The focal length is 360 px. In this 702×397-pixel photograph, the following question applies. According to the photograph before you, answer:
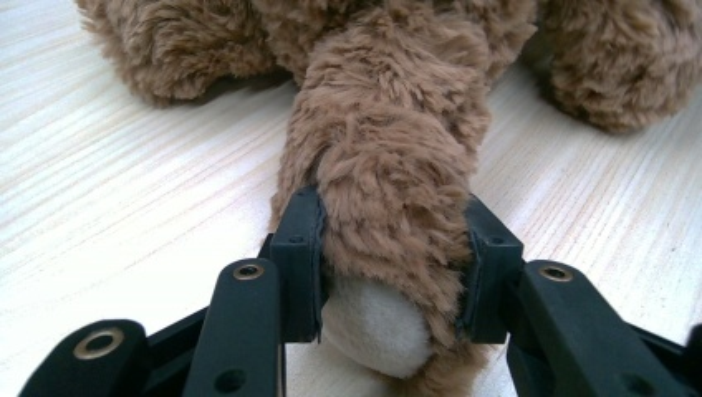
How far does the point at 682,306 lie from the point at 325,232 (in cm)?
12.6

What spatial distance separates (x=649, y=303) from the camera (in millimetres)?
120

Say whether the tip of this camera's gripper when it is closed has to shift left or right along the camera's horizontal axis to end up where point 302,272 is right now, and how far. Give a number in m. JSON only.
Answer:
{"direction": "left", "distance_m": 0.019}

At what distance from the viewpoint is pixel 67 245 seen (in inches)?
5.04

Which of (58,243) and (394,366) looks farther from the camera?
(58,243)

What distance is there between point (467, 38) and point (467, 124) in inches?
1.14

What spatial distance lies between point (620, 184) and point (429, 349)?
0.129 meters

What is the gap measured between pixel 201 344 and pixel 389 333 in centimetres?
3.9

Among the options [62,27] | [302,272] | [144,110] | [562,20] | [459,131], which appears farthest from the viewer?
[62,27]

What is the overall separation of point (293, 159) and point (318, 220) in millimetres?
24

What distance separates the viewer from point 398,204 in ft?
0.253

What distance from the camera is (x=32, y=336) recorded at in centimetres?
10.9

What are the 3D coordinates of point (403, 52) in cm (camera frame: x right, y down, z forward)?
(1.5, -4.2, 10.3)

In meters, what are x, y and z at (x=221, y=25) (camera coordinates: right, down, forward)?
(-0.054, -0.073, 0.150)

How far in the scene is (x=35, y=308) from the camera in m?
0.114

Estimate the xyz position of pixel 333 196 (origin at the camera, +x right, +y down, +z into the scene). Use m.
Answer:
(-0.004, -0.001, 0.083)

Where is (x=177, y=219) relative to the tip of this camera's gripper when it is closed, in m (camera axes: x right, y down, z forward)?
(-0.075, 0.000, 0.022)

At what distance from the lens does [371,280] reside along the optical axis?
0.252 ft

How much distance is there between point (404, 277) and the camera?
75 mm

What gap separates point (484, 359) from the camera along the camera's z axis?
82mm

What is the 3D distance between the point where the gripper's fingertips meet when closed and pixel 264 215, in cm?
4.9

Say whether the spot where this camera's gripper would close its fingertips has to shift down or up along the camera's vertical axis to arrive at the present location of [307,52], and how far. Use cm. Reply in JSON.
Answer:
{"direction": "up", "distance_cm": 6.3}

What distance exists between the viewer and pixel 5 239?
12.9 centimetres

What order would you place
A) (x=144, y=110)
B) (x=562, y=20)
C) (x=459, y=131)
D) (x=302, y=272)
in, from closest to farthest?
(x=302, y=272) → (x=459, y=131) → (x=562, y=20) → (x=144, y=110)

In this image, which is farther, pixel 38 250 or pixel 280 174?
pixel 38 250

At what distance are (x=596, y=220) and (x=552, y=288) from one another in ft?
0.321

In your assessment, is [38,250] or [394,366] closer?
[394,366]
